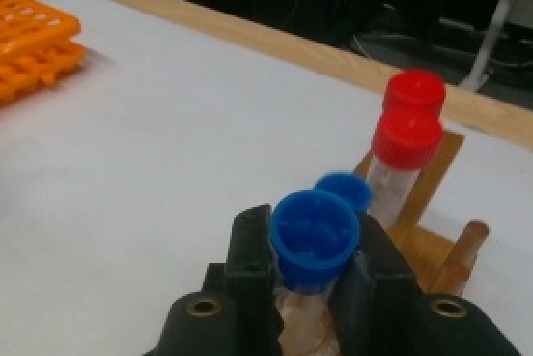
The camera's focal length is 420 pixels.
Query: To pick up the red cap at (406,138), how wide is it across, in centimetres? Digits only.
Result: 1.8
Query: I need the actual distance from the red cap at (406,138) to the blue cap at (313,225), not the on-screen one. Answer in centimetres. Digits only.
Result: 5.6
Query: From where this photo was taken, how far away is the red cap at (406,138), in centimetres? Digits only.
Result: 12.9
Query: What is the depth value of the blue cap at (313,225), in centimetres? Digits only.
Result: 9.2
